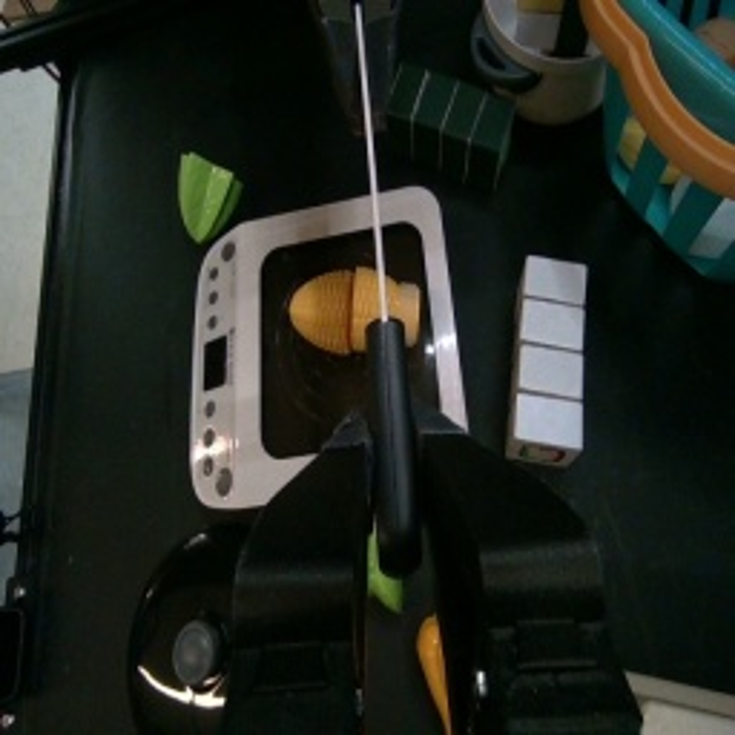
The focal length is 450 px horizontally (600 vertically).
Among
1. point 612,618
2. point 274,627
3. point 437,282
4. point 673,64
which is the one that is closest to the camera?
point 274,627

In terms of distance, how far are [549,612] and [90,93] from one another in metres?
0.506

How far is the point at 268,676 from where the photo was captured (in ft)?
0.220

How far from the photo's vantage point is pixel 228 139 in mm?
378

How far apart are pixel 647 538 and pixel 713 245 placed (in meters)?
0.140

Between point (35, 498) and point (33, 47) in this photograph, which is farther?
point (33, 47)

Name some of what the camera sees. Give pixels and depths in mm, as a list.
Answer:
- corn (360, 302): 260 mm
- white scale-like board (245, 403): 284 mm

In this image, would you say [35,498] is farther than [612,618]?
Yes

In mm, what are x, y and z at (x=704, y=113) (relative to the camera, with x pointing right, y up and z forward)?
(154, 87, 206)

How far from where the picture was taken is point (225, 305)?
0.306 m

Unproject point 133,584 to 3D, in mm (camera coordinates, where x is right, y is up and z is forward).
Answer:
(-151, -104, 284)

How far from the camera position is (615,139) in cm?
28.6

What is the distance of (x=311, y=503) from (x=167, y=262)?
0.316 meters

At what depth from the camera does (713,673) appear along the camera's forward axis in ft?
0.756

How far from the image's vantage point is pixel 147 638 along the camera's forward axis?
0.879ft

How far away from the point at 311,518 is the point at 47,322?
1.199ft

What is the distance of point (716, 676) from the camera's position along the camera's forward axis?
23.0cm

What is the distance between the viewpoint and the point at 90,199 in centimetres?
38.3
